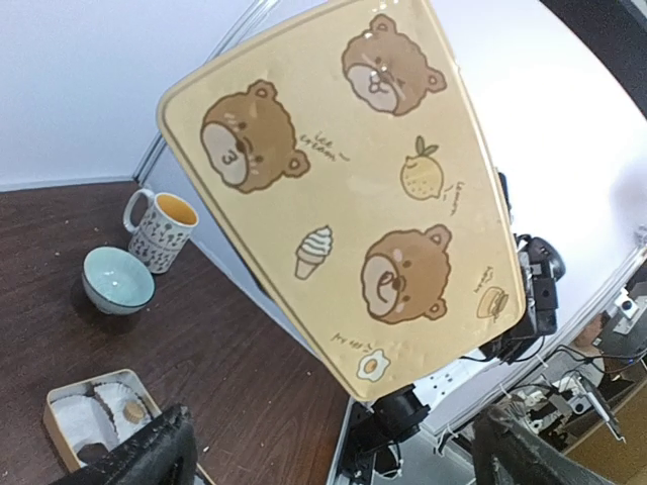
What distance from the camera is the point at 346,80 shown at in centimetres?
10.9

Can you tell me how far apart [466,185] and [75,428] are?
0.401m

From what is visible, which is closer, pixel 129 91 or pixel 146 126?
pixel 129 91

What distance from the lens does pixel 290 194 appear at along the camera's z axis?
0.126 metres

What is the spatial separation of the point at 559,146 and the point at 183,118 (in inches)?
29.10

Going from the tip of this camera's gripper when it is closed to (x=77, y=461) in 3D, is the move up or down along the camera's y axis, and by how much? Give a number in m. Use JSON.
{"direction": "down", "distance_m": 0.138}

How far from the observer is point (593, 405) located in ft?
1.699

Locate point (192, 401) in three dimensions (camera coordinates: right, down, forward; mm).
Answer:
(-192, 205, 410)

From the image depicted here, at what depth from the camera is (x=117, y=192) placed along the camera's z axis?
63.0 centimetres

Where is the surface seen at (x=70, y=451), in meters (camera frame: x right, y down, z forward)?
(-0.239, 0.182, 0.210)

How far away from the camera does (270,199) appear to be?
126 millimetres

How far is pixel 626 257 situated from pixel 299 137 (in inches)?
33.65

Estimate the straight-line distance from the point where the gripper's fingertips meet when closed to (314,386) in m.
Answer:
0.579

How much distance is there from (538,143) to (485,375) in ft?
1.745

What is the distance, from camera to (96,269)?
40.5 cm

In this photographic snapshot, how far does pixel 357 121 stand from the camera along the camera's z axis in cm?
11.7

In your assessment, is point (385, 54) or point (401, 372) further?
point (401, 372)

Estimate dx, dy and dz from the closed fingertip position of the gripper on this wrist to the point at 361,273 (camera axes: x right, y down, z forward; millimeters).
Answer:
(11, -44, 48)

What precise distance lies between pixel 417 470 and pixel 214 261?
0.633 metres

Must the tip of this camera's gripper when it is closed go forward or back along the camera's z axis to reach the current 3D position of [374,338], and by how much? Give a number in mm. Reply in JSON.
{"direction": "forward", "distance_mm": 62}

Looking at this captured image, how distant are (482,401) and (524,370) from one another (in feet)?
0.413

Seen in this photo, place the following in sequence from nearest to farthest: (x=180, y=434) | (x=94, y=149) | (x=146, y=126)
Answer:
(x=180, y=434) → (x=94, y=149) → (x=146, y=126)

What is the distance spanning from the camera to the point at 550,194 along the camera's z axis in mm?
613

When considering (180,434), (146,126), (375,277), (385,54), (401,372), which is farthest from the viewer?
(146,126)

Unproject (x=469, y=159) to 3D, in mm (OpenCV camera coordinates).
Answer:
(57, -38, 129)

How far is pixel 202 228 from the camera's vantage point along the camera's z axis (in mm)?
784
